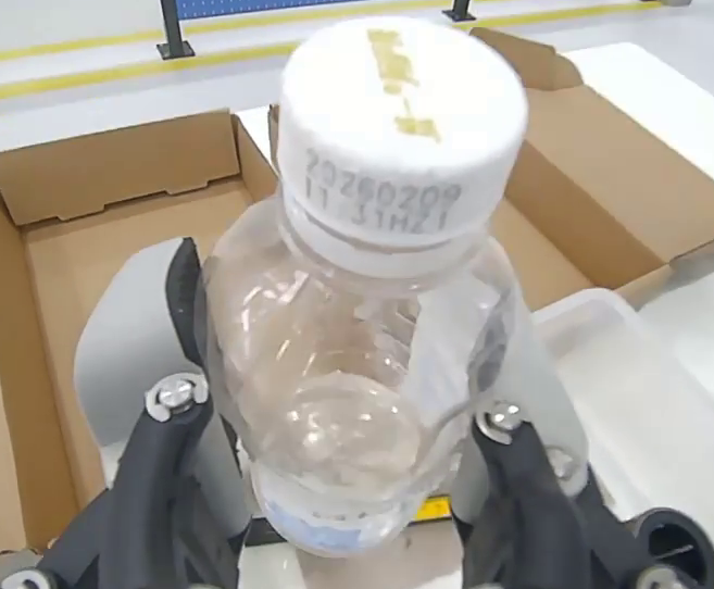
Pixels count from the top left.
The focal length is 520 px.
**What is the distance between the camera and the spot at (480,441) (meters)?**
0.092 meters

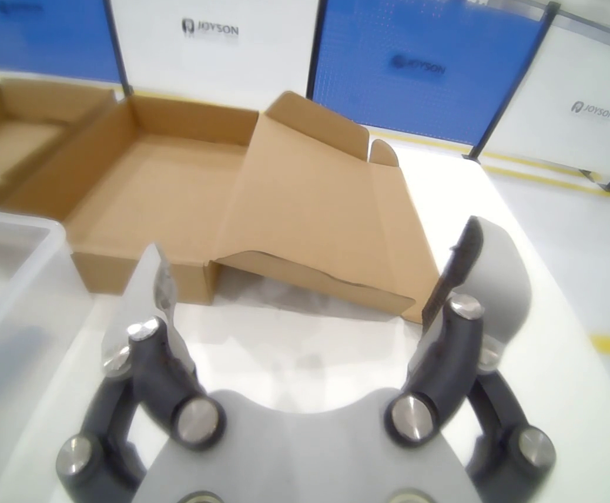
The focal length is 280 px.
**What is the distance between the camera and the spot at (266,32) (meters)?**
1.845 meters

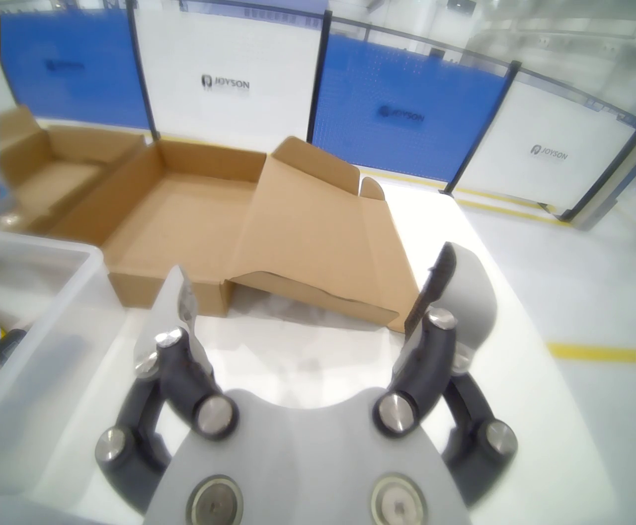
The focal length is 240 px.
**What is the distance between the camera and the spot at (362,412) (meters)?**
0.059 meters

